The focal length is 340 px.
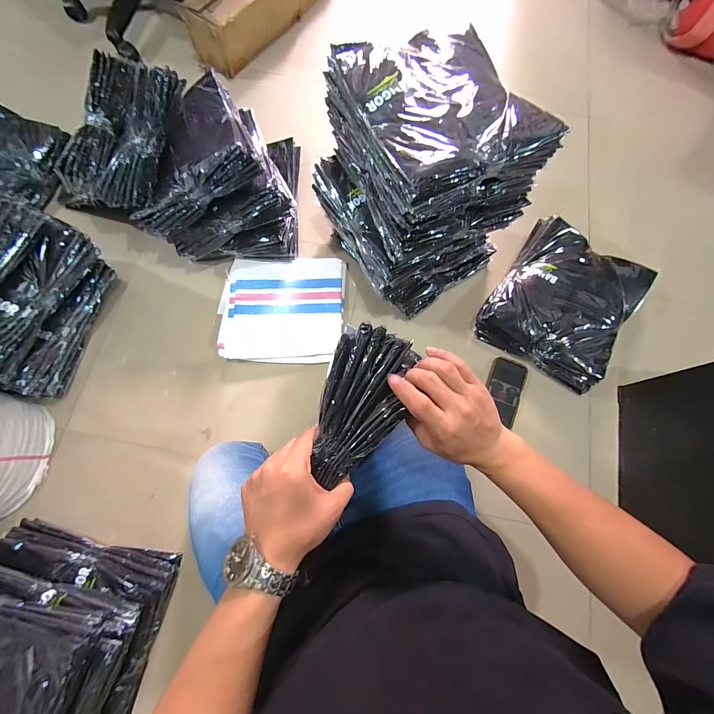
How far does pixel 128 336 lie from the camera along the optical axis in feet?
2.769

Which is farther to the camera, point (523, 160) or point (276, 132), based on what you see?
point (276, 132)

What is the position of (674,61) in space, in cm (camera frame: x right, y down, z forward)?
(99.1, -92.4, 104.7)

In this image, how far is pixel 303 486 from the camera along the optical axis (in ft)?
1.069

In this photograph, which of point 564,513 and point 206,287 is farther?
point 206,287

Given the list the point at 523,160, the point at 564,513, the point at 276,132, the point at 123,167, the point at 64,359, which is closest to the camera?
the point at 564,513

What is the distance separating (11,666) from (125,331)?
0.638 metres

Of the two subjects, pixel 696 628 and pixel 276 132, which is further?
pixel 276 132

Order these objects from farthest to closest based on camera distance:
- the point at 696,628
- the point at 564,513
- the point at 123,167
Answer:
the point at 123,167 > the point at 564,513 > the point at 696,628

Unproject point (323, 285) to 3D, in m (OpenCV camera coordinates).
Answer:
(-0.085, -0.182, 0.857)

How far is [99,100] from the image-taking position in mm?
698

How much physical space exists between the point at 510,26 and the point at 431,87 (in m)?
0.961

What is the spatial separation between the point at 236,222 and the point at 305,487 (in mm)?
684

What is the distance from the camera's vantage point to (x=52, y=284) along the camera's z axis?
0.668 m

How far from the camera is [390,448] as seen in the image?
1.797 feet

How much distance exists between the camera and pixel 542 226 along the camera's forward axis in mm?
833

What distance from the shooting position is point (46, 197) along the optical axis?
0.901 m

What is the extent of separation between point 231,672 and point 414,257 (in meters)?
0.635

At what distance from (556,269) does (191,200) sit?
849 millimetres

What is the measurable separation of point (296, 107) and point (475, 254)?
0.683 m

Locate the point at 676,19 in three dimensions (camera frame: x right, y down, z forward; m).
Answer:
(0.971, -1.026, 1.020)

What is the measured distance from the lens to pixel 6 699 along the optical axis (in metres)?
0.432

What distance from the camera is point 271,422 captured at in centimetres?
80.7
